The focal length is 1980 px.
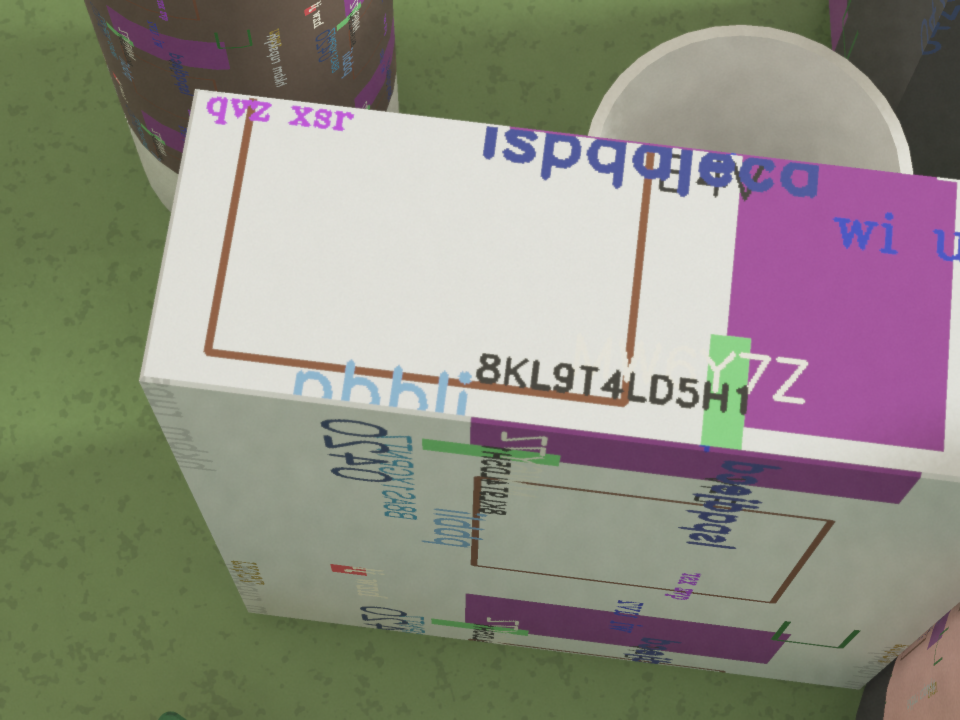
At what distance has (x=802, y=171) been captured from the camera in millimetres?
358

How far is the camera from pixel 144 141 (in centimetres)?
52.4

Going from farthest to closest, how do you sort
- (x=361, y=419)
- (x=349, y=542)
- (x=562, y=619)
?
(x=562, y=619) > (x=349, y=542) > (x=361, y=419)

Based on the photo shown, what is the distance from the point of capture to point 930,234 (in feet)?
1.16

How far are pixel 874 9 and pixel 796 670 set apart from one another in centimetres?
17.6

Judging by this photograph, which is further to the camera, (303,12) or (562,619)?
(562,619)

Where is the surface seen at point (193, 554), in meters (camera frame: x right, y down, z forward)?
(-0.077, 0.052, 0.534)

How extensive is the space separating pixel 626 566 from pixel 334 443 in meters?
0.09

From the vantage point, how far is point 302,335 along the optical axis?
0.35m

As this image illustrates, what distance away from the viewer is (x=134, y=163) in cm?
57.1

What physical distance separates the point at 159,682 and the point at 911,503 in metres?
0.24

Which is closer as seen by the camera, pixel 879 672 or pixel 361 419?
pixel 361 419

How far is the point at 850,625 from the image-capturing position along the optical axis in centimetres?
45.3

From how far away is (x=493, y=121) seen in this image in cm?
57.7

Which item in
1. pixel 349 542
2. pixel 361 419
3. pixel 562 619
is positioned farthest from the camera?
pixel 562 619

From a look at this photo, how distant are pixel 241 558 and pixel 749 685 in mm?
145

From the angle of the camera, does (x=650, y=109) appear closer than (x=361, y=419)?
No

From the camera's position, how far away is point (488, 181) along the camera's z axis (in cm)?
35.6

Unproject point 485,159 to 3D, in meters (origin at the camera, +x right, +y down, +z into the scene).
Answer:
(0.001, -0.036, 0.358)

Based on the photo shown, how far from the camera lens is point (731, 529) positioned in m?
0.39

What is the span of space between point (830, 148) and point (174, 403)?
0.23 meters

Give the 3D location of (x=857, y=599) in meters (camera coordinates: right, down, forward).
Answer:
(0.082, 0.052, 0.429)

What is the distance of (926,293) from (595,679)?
0.671 feet
